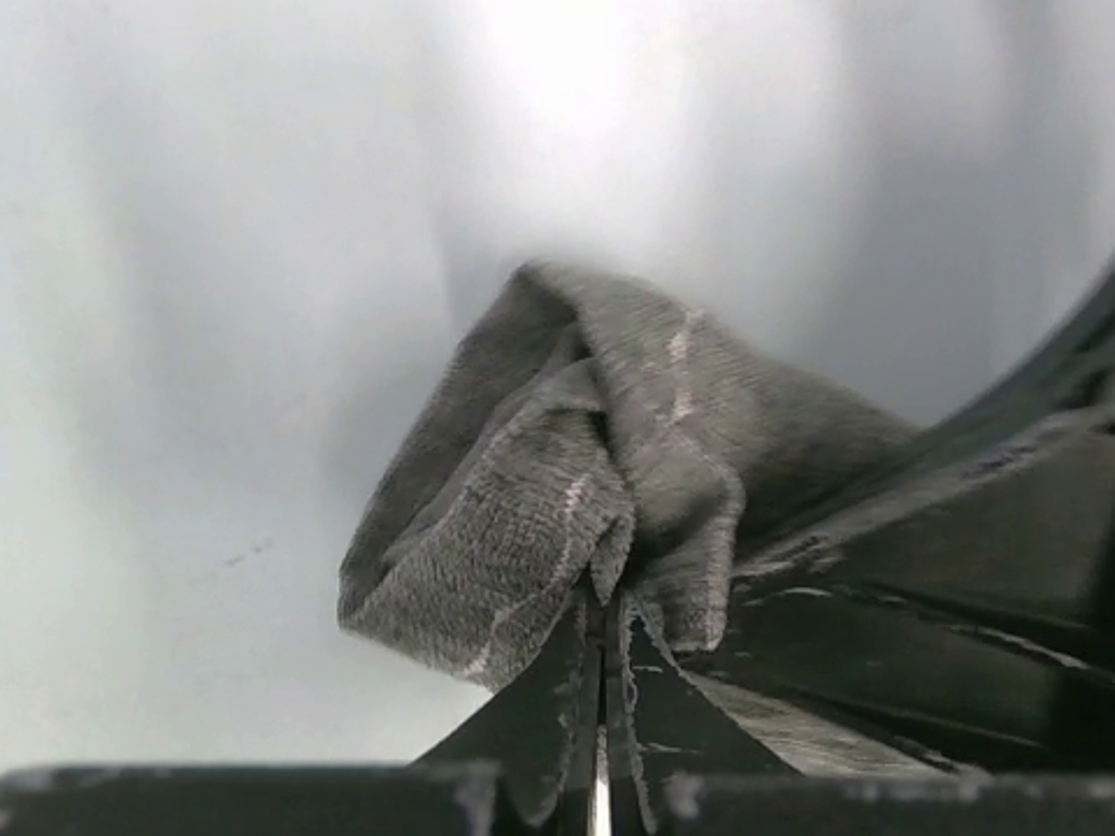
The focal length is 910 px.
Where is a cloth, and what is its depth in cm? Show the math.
Pixel: (598, 442)
Edge pixels: (424, 413), (728, 583)
Span in the image = √((728 − 424)² + (583 − 413)²) = 348 px
Physical span ≈ 5.8 cm
Depth = focal length × physical span / span in the image = 910 × 5.8 / 348 = 15.2 cm
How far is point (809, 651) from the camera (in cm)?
13.8
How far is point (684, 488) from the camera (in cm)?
14.4
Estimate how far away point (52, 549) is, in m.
0.146
